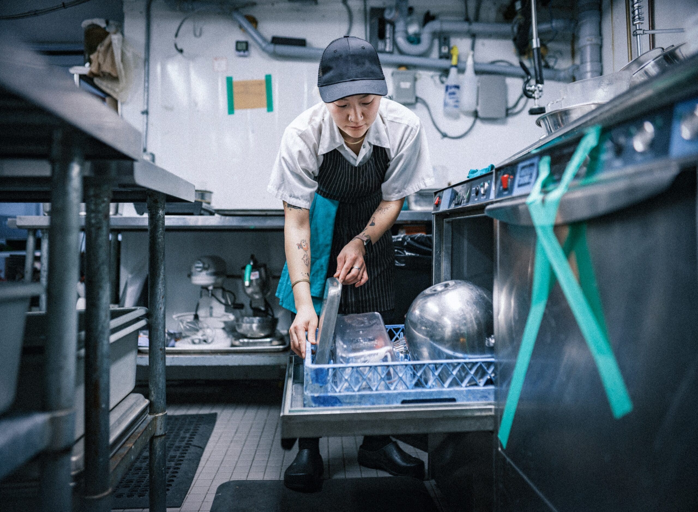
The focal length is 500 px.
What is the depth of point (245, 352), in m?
1.868
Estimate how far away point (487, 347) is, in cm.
99.5
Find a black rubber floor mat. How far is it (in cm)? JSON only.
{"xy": [177, 461], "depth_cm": 150.7}
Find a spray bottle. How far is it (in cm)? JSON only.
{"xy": [452, 88], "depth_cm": 238.4}
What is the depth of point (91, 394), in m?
0.800
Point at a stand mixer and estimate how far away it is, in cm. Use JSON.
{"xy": [209, 302], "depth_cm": 221.9}
